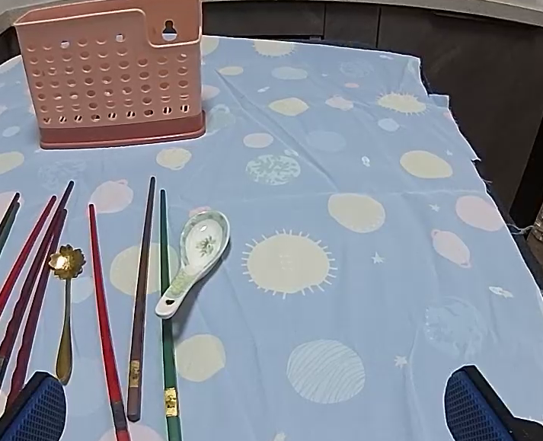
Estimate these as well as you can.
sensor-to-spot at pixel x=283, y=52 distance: 68.6 centimeters
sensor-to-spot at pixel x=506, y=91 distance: 107.3 centimeters
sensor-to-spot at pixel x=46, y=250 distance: 35.4 centimeters
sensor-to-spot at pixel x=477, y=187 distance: 44.3 centimeters
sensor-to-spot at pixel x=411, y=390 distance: 26.9 centimeters
